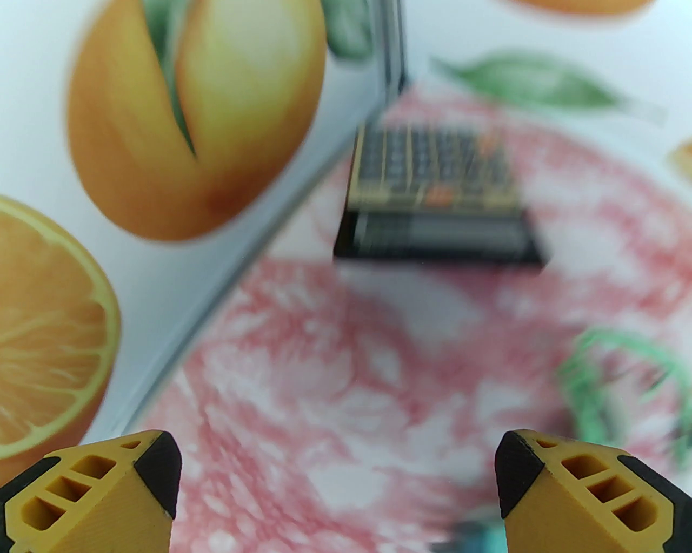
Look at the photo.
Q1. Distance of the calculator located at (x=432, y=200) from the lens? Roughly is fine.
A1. About 27 cm.

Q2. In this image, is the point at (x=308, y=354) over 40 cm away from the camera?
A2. No.

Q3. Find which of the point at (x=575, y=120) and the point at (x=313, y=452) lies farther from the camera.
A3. The point at (x=575, y=120).

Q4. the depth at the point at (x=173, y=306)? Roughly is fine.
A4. About 31 cm.

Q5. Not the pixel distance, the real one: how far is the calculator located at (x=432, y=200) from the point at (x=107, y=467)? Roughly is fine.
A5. About 26 cm.

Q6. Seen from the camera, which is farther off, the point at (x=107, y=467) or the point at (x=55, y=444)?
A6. The point at (x=55, y=444).

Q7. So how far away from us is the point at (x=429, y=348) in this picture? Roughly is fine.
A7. About 24 cm.

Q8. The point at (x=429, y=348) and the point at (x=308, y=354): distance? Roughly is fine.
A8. About 8 cm.

